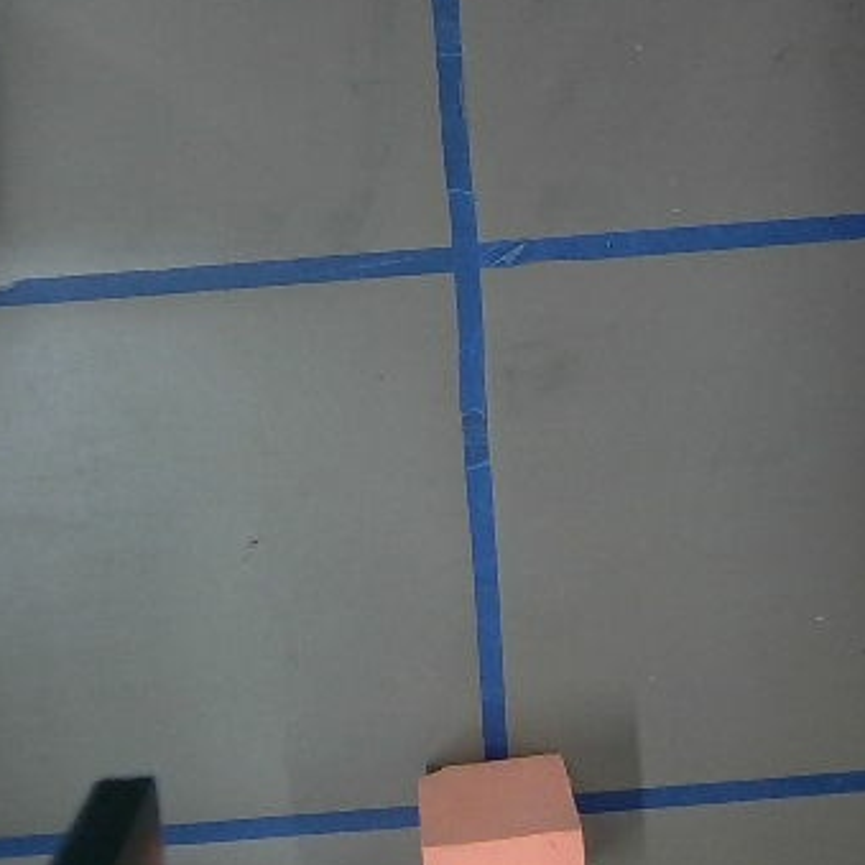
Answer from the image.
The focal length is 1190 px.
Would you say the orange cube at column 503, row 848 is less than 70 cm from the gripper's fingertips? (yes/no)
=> Yes.
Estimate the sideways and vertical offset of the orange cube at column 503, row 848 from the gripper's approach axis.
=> 1.6 cm right, 15.2 cm down.
